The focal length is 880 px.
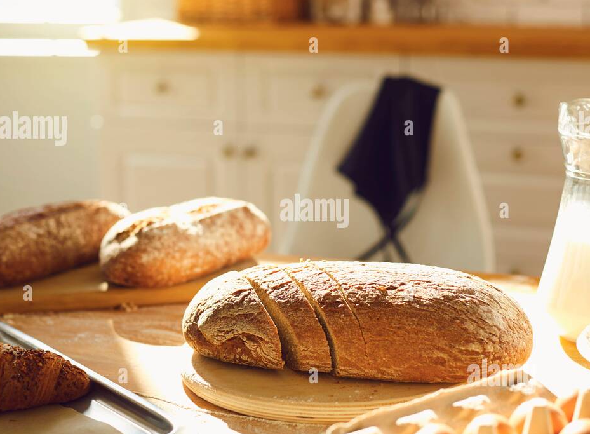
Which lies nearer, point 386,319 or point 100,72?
point 386,319

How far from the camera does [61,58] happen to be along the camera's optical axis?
449 cm

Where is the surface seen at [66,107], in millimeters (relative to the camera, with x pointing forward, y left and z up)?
(4528, 1170, 559)

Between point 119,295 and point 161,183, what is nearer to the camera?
point 119,295

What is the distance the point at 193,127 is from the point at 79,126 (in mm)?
1590

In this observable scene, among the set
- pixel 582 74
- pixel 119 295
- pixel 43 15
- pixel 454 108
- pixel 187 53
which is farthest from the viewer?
pixel 43 15

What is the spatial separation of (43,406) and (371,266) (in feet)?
1.26

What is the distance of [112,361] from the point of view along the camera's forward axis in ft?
3.38

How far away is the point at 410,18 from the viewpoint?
3.30 metres

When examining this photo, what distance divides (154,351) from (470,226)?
3.20 ft

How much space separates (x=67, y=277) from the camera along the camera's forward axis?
4.53 ft

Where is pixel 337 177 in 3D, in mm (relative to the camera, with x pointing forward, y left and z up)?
(2037, -99, 91)

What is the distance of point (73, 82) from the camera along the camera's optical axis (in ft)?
14.8

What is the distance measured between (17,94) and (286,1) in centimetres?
189

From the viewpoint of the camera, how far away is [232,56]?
120 inches

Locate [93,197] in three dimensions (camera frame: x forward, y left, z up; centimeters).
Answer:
(447, 102, 10)

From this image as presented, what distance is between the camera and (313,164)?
2.03 metres

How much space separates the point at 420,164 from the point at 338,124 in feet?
0.72

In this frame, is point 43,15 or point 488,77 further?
point 43,15

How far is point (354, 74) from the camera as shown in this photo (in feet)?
9.54

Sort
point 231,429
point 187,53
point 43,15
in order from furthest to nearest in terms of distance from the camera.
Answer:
point 43,15 > point 187,53 > point 231,429

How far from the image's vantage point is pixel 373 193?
6.62 feet

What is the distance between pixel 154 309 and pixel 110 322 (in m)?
0.08
